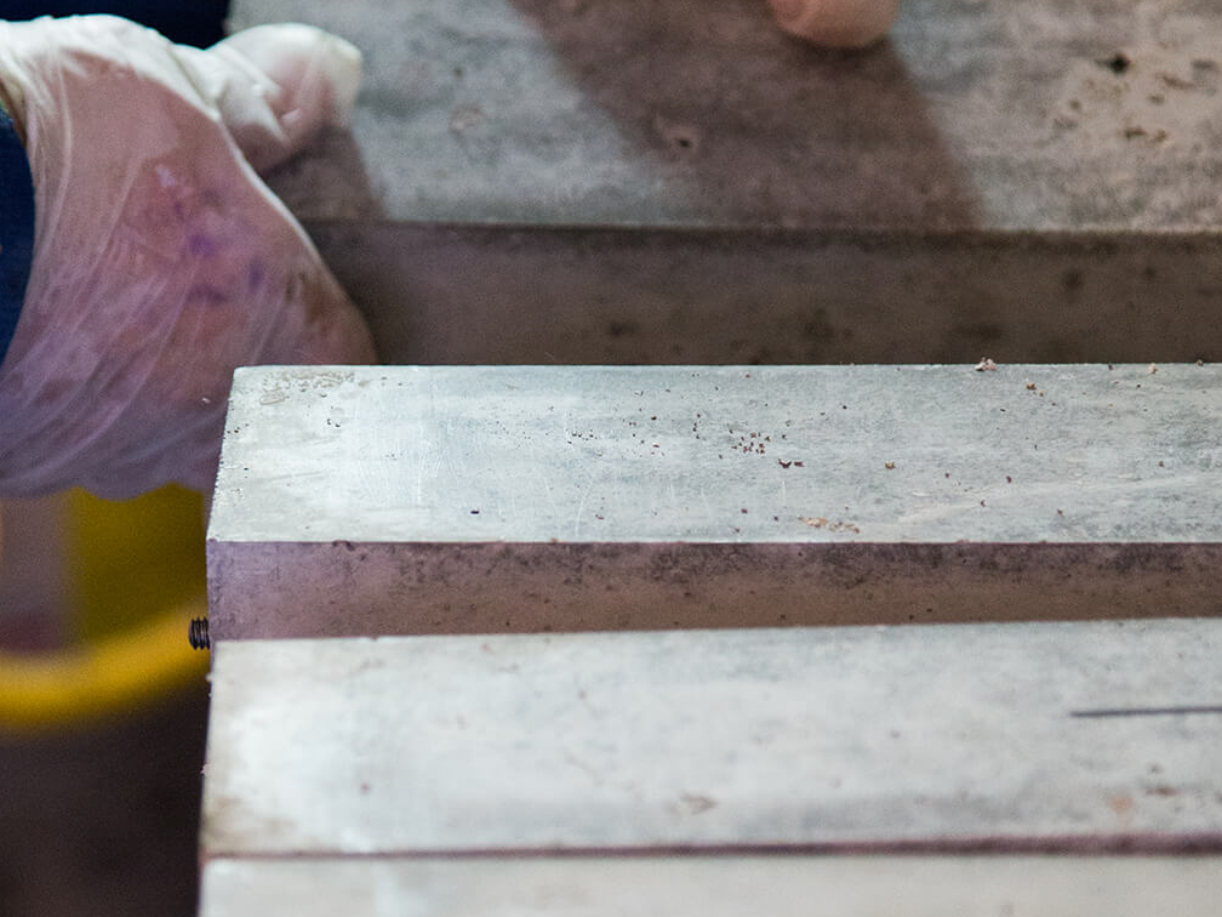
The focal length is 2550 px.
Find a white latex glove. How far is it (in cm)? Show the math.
Location: (140, 240)
Edge pixels: (124, 493), (155, 34)
Apparent size = √((155 − 124)² + (493 − 34)²) = 460 px
Real size ≈ 10.5 cm
Depth = focal length × real size ÷ apparent size = 2550 × 10.5 ÷ 460 = 58.2 cm
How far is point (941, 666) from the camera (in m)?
0.47
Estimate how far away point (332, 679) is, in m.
0.47
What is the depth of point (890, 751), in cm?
45.8
